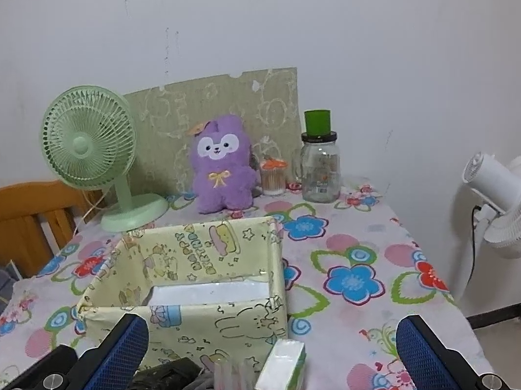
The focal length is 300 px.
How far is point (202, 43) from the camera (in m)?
0.58
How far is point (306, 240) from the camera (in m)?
0.49
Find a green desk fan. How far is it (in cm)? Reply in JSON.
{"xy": [88, 131], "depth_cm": 45.6}
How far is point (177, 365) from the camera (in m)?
0.24
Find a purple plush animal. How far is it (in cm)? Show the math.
Location: (223, 182)
Endpoints: (192, 166), (249, 160)
Span in the image = √((249 − 192)² + (166 − 160)²) = 57 px
Real span ≈ 12.5 cm
Distance from the camera = focal length × real span / span in the image = 300 × 12.5 / 57 = 65.8 cm
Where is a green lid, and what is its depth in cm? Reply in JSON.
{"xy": [318, 118], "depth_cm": 54.4}
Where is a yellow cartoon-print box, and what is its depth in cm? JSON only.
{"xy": [207, 285], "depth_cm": 38.9}
